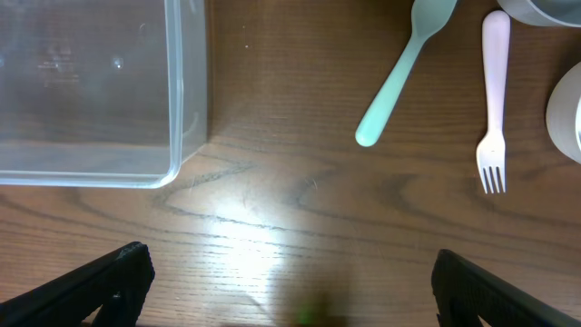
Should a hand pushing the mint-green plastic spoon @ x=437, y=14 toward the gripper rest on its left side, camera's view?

no

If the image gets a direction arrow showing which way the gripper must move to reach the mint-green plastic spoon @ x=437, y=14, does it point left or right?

right

